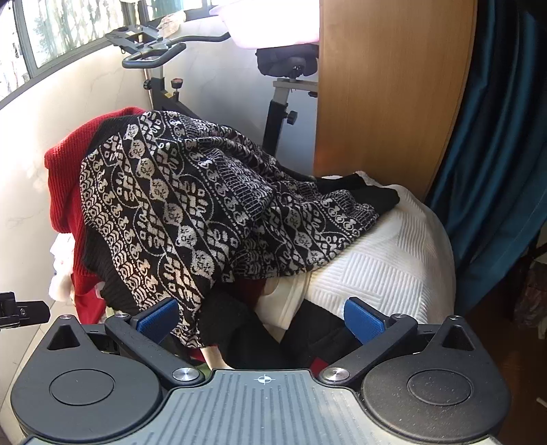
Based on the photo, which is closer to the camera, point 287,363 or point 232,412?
point 232,412

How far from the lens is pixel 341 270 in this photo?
0.352 meters

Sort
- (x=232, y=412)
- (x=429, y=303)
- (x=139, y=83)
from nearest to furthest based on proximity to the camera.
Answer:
(x=232, y=412)
(x=429, y=303)
(x=139, y=83)

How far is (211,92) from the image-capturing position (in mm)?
1247

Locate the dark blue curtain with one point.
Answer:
(496,153)

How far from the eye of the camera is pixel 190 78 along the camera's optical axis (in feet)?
3.980

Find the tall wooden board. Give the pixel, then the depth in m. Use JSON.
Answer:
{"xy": [386, 85], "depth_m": 0.419}

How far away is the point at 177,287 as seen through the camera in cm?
29.5

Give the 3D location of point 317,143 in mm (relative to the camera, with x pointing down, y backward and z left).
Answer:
(-244, -617, -143)

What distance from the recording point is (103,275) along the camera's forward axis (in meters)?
0.324

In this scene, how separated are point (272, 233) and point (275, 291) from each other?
82 millimetres

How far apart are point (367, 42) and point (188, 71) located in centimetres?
116.5

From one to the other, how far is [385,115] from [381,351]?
563mm

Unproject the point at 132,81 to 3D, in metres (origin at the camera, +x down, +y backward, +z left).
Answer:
(-0.931, -1.171, 0.764)

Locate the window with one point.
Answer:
(52, 35)

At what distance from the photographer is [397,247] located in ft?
1.178

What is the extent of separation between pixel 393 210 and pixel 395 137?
0.209 m

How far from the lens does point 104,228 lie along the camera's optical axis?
0.326 meters

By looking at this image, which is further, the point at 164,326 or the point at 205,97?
the point at 205,97

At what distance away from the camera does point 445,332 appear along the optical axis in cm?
6.8
